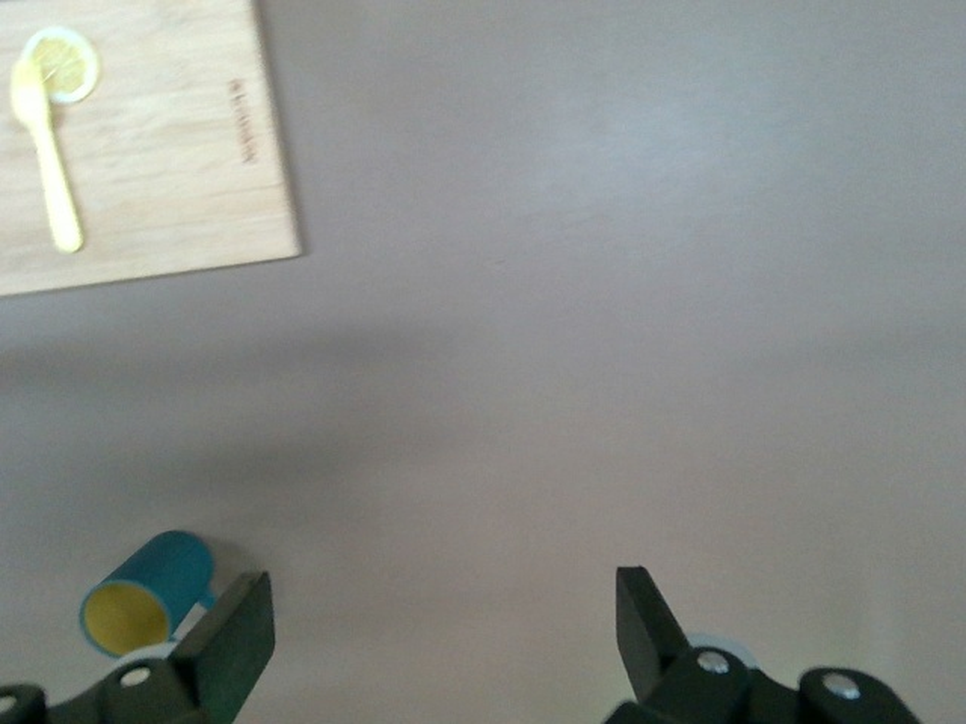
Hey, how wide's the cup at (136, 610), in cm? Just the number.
7.8

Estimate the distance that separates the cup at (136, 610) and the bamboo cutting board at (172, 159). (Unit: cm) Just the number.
41.8

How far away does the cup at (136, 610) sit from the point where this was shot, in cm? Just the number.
54.2

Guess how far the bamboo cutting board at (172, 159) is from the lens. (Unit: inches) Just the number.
20.4

